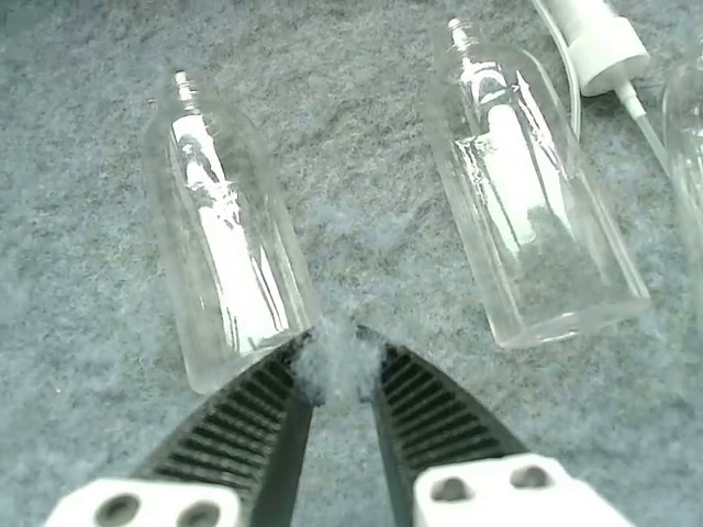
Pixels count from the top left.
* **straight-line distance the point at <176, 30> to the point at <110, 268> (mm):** 115
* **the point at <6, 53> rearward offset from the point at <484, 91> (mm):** 82
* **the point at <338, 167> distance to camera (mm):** 190
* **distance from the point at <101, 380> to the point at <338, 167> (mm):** 114
